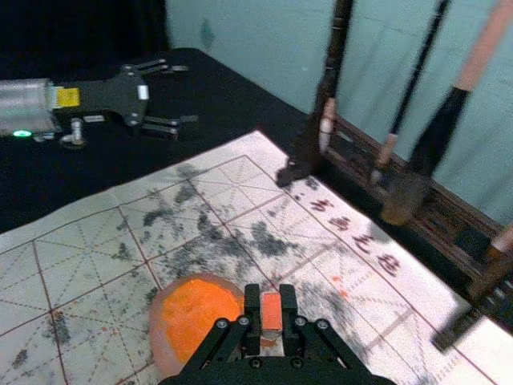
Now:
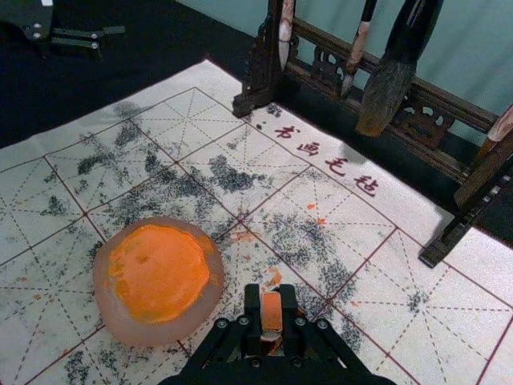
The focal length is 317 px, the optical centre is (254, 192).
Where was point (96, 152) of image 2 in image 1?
[158, 207]
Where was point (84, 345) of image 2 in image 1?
[136, 376]
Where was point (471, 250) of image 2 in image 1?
[485, 342]
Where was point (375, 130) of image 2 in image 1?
[398, 220]
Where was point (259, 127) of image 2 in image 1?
[297, 198]
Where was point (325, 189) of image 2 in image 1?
[350, 264]
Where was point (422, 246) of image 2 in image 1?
[435, 330]
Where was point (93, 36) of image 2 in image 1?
[173, 123]
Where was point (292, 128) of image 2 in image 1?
[326, 202]
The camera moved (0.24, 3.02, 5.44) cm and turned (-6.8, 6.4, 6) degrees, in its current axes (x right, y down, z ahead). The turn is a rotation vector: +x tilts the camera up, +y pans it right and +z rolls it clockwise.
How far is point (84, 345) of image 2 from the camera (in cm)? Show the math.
Same point in image 1: (136, 376)
Lens distortion: small
Without the rotation = (136, 376) rotated by (6.8, -6.4, -6) degrees = (121, 348)
Disparity in x = 121 - 84 = 37 px
Pixels from centre = 121 - 254 = -133 px
Depth = (focal length * move right - pixels from centre * move ahead) / disparity = (317 * 0.24 - (-133) * 5.44) / 37 = (76.08 - (-723.52)) / 37 = 799.6 / 37 = 21.6 cm
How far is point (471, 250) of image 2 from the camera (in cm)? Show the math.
Same point in image 1: (485, 342)
Lens distortion: small
Without the rotation = (485, 342) rotated by (6.8, -6.4, -6) degrees = (437, 270)
Disparity in x = 437 - 471 = -34 px
Pixels from centre = 437 - 254 = 183 px
Depth = (focal length * move right - pixels from centre * move ahead) / disparity = (317 * 0.24 - 183 * 5.44) / (-34) = (76.08 - 995.52) / (-34) = -919.44 / (-34) = 27.0 cm
